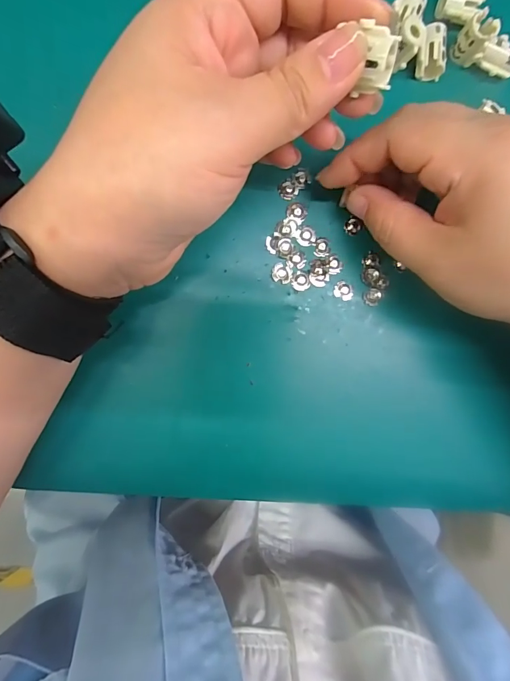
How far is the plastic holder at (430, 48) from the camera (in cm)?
20.4
